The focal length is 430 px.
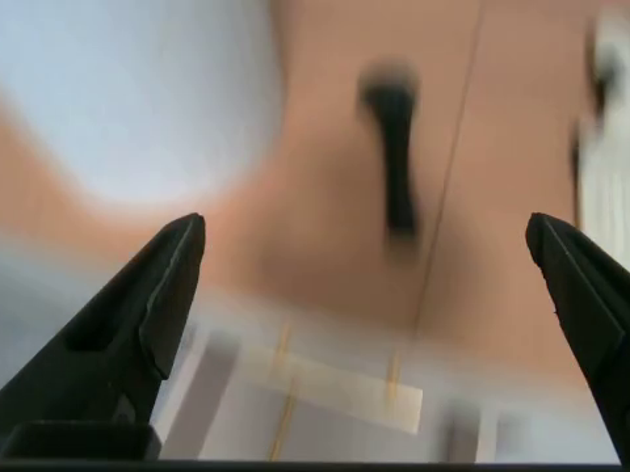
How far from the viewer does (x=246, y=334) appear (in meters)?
0.25

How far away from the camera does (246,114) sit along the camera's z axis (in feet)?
0.83

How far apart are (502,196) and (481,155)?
0.119 ft

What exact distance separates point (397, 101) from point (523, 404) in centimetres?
21.1

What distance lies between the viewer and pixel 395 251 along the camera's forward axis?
26.3cm

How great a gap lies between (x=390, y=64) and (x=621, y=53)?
0.20 m

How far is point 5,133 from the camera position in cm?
31.3

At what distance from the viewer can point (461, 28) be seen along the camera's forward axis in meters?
0.38

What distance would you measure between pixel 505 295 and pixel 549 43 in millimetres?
256

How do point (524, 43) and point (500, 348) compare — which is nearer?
point (500, 348)

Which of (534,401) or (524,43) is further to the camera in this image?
(524,43)

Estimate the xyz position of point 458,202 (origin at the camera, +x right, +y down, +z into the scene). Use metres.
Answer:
(0.096, -0.022, 0.281)

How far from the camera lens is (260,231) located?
0.885 ft

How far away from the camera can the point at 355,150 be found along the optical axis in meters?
0.30

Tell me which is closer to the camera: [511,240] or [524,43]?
[511,240]

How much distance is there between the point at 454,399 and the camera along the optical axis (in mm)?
235

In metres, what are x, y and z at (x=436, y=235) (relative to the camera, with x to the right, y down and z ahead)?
(0.077, 0.000, 0.269)

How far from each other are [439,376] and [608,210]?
15.5cm

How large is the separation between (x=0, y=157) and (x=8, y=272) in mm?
87

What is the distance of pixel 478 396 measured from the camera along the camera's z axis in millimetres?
231

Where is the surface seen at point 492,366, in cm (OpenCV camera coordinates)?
(9.7, 7.1, 23.0)
